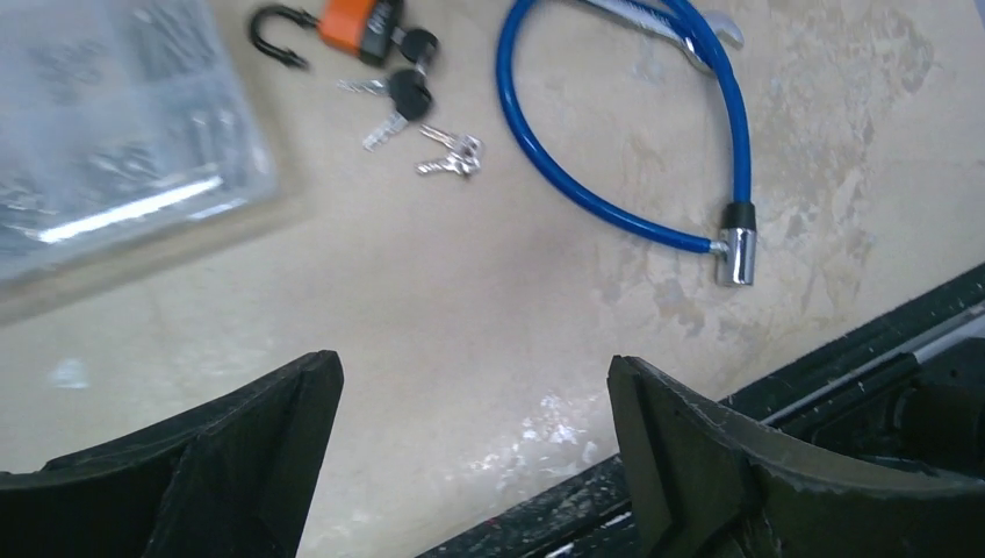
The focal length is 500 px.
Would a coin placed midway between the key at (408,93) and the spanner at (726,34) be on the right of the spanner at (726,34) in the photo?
no

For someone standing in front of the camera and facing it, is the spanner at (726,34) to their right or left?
left

